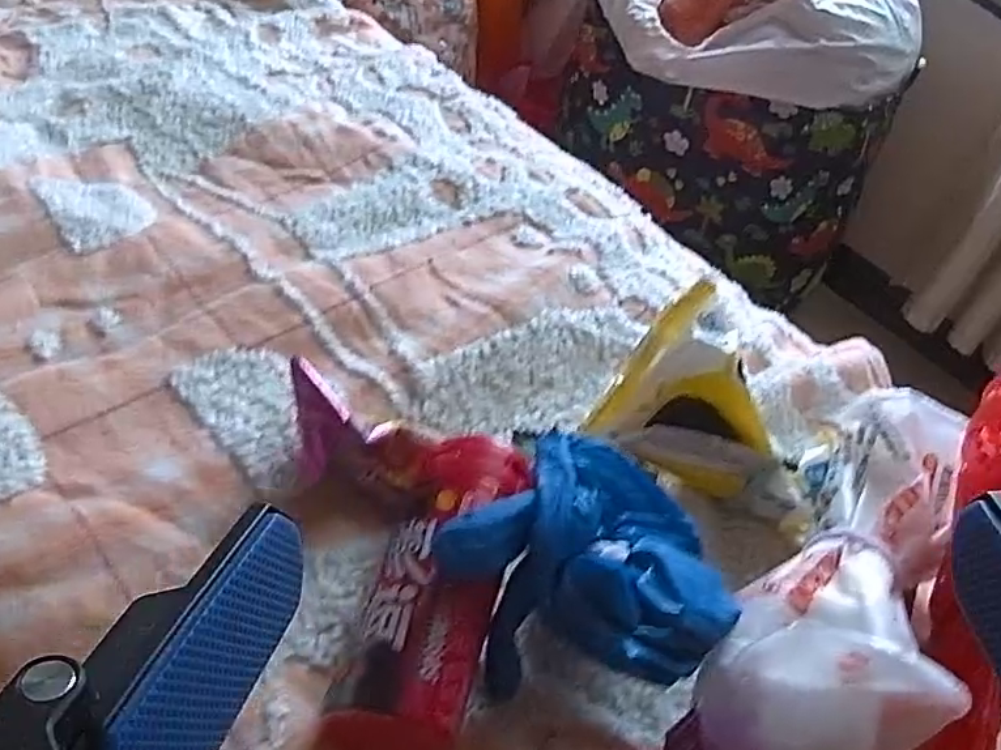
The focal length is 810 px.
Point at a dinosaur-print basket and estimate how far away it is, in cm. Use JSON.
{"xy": [750, 180], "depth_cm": 115.8}
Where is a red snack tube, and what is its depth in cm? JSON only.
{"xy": [395, 699], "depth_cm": 15.2}
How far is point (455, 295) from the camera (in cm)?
30.8
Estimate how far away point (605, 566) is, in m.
0.183
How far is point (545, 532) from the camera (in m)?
0.187
